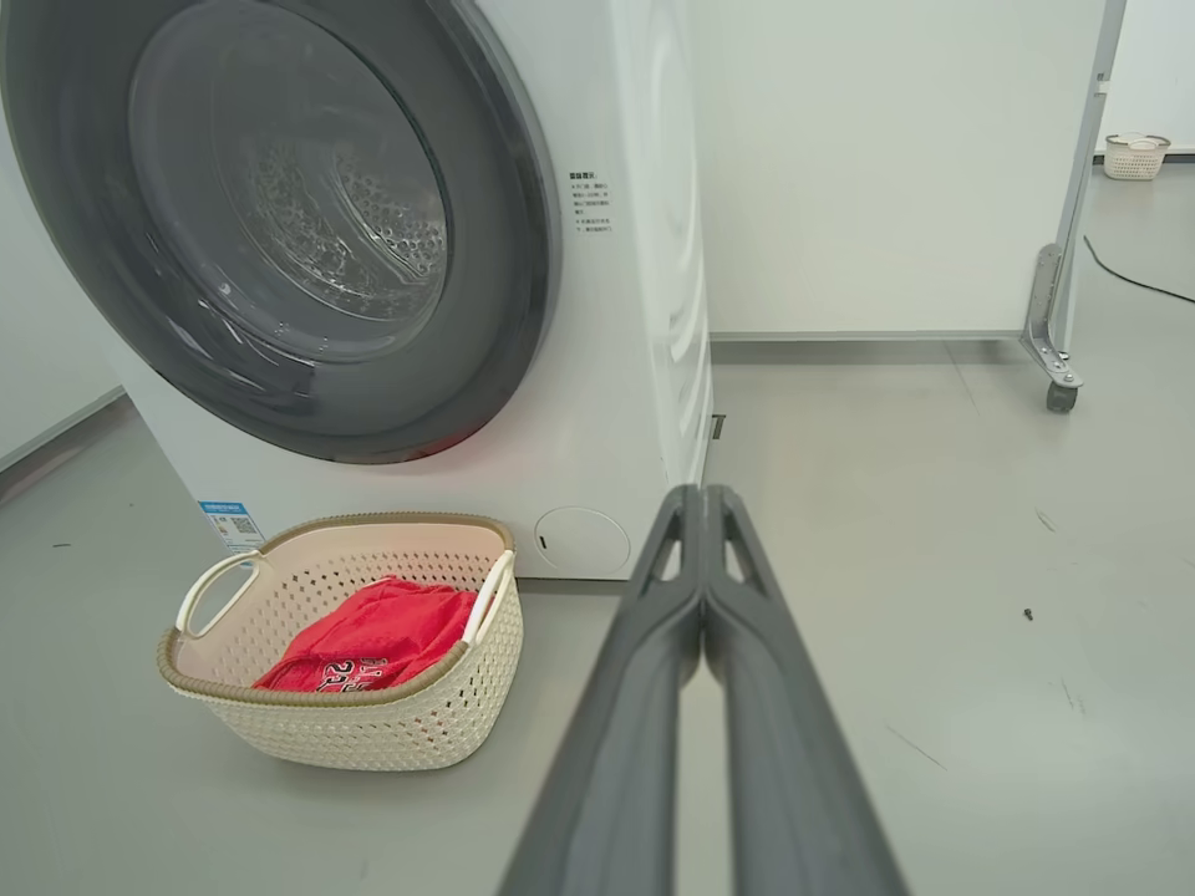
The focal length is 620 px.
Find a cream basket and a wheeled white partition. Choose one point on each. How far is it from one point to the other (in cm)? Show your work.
Cream basket: at (379, 736), depth ≈ 50.3 cm
Wheeled white partition: at (1049, 250), depth ≈ 96.6 cm
Difference across the image ≈ 103.2 cm
Depth difference = 96.6 - 50.3 = 46.3 cm
Straight-line distance = √(difference across the image² + depth difference²) = √(103.2² + 46.3²) = 113.1 cm
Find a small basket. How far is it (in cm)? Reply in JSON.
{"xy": [1134, 156], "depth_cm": 216.3}
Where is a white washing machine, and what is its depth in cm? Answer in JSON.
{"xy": [641, 310], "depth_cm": 51.4}
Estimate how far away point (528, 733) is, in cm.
58.5
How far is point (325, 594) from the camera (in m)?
0.67
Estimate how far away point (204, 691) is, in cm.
48.1
